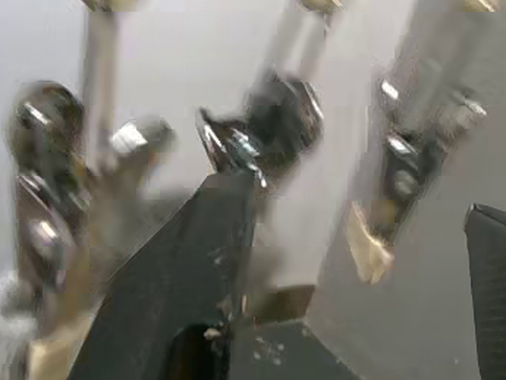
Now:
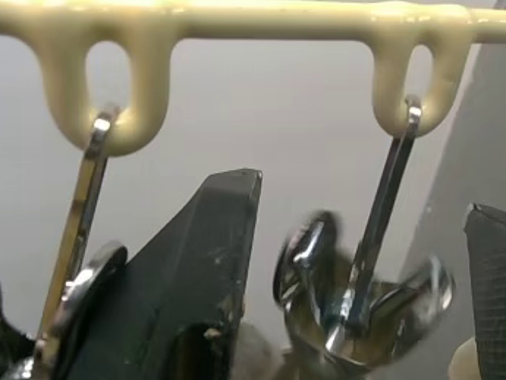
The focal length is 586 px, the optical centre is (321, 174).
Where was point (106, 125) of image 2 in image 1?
moved
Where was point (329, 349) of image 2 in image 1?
hidden
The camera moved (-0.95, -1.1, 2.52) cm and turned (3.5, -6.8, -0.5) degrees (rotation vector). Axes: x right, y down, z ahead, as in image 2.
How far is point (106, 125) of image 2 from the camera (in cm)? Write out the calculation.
Same point in image 1: it moved, so can't triangulate
Depth by eye ≈ 10.3 cm
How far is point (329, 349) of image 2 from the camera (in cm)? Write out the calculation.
Same point in image 1: hidden, so can't triangulate
Depth by eye ≈ 11.5 cm
